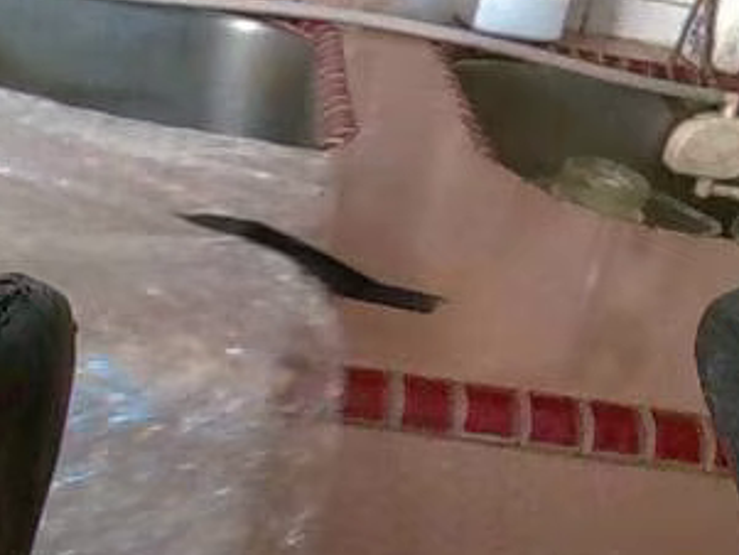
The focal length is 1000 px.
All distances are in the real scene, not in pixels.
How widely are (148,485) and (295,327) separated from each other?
0.203ft

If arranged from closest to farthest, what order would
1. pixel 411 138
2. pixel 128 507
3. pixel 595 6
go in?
pixel 128 507 → pixel 411 138 → pixel 595 6

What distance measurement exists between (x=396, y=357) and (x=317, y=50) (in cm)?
37.6

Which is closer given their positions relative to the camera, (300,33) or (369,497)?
(369,497)

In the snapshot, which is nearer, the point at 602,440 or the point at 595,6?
the point at 602,440

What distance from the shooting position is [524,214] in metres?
0.434

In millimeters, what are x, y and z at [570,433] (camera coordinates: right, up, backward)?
(59, -45, -296)

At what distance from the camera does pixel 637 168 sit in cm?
76.8

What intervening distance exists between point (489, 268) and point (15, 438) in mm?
306

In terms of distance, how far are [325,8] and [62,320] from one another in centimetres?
61.7

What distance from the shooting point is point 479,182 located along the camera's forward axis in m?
0.458

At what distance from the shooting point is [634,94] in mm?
746

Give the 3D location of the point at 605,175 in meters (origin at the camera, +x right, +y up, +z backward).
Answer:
(0.133, 0.058, -0.571)

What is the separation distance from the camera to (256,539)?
0.866ft

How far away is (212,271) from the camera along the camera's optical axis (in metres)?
0.304

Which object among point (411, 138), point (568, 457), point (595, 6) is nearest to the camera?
point (568, 457)

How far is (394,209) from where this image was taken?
413 mm

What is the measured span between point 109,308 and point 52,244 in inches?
1.38

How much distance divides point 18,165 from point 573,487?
8.29 inches

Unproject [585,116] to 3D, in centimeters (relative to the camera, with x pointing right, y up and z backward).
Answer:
(15.9, 12.0, -74.7)

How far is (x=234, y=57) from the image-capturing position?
70.8 centimetres

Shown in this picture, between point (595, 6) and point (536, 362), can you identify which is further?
point (595, 6)

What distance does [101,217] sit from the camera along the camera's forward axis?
318 mm
